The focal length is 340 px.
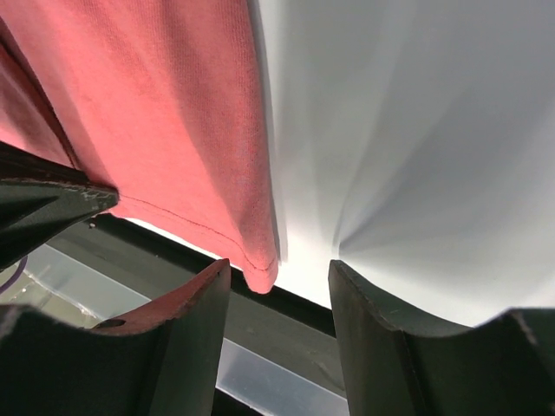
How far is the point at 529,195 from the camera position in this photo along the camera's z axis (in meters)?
0.10

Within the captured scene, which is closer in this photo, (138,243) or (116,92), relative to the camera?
(116,92)

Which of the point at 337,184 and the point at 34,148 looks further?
the point at 34,148

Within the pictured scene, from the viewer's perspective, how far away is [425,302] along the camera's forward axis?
0.17 metres

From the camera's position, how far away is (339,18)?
8.9 cm

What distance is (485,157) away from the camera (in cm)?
10.2

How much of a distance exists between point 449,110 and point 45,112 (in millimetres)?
202

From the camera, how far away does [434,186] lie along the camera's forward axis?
0.386ft

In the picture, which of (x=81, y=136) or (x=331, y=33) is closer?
(x=331, y=33)

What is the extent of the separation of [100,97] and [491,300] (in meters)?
0.20

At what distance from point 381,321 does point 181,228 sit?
0.16m

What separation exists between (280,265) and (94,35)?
14.9 cm

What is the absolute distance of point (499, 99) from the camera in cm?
8.8

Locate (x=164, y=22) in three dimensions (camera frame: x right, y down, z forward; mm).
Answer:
(-36, -67, 107)

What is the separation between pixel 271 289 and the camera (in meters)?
0.23

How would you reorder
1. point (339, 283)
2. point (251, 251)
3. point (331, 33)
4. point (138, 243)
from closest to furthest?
1. point (331, 33)
2. point (339, 283)
3. point (251, 251)
4. point (138, 243)

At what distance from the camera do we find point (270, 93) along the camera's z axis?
0.12 m

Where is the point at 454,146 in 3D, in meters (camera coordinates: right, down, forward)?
(0.057, -0.025, 0.103)

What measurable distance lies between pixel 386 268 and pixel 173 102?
4.90 inches

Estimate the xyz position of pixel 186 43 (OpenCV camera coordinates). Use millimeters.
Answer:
(-30, -61, 110)

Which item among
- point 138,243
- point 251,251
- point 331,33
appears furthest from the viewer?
point 138,243

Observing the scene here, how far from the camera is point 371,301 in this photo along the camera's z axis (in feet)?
0.31

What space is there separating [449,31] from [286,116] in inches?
2.30
